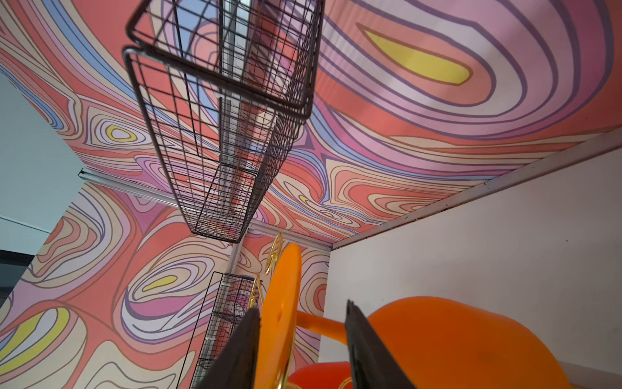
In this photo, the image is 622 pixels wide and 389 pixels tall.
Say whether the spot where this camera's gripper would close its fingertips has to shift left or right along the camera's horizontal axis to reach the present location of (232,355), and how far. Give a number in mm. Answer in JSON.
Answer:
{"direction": "left", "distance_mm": 22}

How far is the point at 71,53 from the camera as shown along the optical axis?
1.229ft

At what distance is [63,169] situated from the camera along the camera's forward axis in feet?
2.388

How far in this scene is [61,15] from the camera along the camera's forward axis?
1.050ft

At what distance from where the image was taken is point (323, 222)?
765 mm

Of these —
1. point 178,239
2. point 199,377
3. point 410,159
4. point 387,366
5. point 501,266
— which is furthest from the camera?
point 178,239

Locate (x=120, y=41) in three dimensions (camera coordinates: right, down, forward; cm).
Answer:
(-27.8, -21.9, 33.5)

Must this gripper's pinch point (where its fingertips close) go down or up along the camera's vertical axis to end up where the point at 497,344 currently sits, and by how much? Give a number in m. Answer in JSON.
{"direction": "down", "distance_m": 0.033}

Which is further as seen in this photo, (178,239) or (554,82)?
(178,239)

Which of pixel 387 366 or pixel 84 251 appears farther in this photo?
pixel 84 251

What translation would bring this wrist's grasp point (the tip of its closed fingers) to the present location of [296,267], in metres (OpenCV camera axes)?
(-0.003, -0.012, 0.028)

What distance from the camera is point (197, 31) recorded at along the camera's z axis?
0.295m

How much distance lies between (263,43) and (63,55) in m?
0.396

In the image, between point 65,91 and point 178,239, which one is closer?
point 65,91

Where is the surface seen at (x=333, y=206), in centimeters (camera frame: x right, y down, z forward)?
(9.7, 3.5, 64.7)

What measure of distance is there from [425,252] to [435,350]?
0.385m

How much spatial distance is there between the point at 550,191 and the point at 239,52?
0.444 meters

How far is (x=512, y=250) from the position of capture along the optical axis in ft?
1.047

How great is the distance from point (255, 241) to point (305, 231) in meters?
0.208

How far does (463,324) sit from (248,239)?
0.803 meters

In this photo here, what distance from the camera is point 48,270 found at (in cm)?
65.9

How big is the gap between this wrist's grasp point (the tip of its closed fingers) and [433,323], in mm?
96

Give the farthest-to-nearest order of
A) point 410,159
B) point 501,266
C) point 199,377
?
point 199,377 > point 410,159 > point 501,266

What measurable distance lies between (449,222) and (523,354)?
0.343m

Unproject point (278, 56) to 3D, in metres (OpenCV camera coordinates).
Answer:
(-0.029, -0.173, 0.292)

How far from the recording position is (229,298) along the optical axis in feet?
2.494

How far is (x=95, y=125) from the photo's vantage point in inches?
21.41
